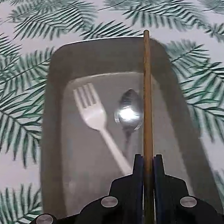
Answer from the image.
Checking: how far is the point at (211, 6) from my camera right now? (Unit: centimeters) Roughly is fine. Return JSON. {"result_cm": 38}
Can you tell how far the point at (51, 68) is from the camera? (Unit: centimeters) Roughly is fine. Return JSON. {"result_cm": 20}
Could you figure out which of the point at (103, 166) and the point at (131, 34) is farther away? Return JSON. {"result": "point at (131, 34)"}
At what distance from the camera does the point at (55, 72) appear? (Unit: centimeters) Roughly is fine. Return JSON. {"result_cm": 21}
Given the point at (60, 142) and the point at (46, 17), return the one closer to the camera. Return JSON. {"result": "point at (60, 142)"}
